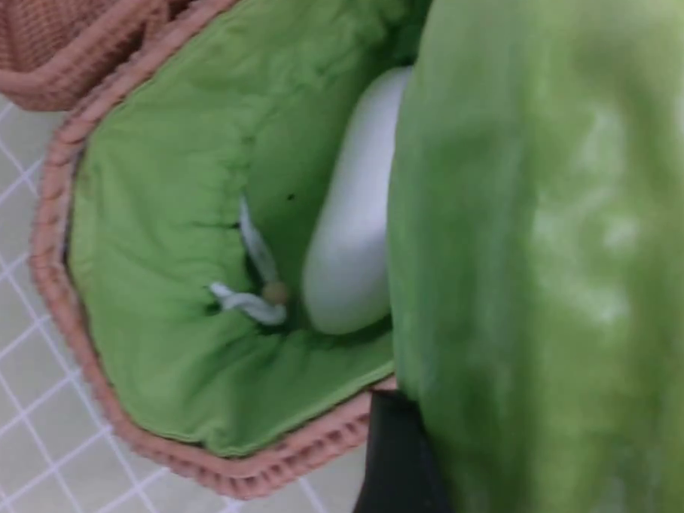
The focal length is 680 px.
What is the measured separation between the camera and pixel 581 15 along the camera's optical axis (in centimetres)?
8.0

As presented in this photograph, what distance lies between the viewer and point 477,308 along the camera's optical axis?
0.290 feet

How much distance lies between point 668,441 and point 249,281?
9.90 inches

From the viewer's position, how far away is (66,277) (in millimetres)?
263

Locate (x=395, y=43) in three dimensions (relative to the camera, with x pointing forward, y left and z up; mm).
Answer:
(297, -22, 91)

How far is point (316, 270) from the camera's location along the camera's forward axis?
0.985ft

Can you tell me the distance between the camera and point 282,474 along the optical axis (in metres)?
0.242

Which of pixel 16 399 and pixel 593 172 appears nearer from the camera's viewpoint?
pixel 593 172

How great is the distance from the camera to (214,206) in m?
0.305

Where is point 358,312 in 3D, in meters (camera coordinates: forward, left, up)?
(0.293, -0.007, -0.024)

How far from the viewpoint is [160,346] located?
268mm

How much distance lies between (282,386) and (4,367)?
0.251m

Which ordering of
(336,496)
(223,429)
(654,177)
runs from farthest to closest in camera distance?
(336,496) > (223,429) > (654,177)

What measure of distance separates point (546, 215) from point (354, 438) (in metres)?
0.167

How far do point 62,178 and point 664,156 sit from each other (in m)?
0.236

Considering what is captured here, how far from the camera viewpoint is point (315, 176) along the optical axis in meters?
0.322

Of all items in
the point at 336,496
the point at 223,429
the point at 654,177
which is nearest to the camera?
the point at 654,177

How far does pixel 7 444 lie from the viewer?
1.411ft

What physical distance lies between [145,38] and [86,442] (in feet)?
0.841

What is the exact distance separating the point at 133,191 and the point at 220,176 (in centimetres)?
4.3

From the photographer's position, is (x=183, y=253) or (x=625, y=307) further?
(x=183, y=253)

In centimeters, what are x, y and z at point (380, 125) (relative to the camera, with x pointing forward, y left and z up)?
(28.6, -1.6, 5.5)

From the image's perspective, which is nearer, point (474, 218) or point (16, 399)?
point (474, 218)
